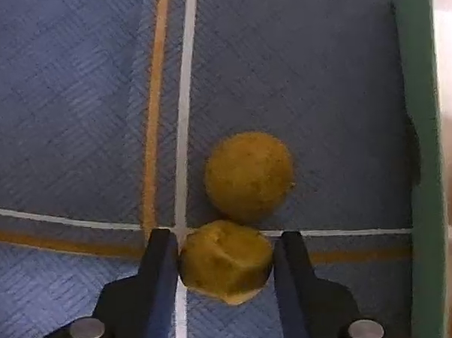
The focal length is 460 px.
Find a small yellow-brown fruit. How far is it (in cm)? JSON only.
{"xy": [226, 269], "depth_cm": 11.0}
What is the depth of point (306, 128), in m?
0.150
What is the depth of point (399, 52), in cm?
16.2
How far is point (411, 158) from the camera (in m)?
0.148
